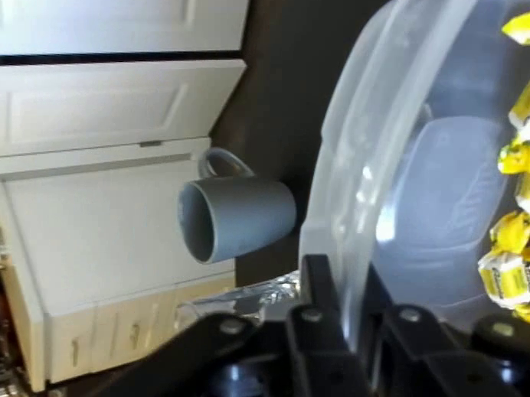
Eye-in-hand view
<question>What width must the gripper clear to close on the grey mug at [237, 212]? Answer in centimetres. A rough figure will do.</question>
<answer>around 11 cm</answer>
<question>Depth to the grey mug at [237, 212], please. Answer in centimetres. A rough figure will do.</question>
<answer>around 57 cm</answer>
